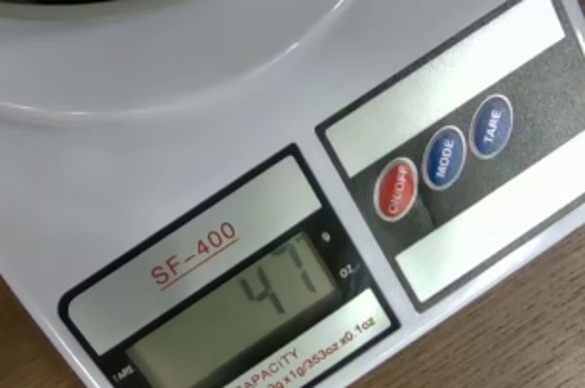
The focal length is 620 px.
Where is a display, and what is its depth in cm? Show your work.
Location: (279, 290)
Edges: (147, 379), (321, 260)
Apparent size = √((321 - 147)² + (379 - 260)²) = 211 px
Actual size ≈ 5.2 cm
Depth = focal length · actual size / apparent size = 620 · 5.2 / 211 = 15.3 cm
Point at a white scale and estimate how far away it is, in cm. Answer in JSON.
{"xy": [252, 158], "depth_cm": 14.5}
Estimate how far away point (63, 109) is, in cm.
12.6
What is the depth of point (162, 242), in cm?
14.5
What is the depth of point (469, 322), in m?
0.18
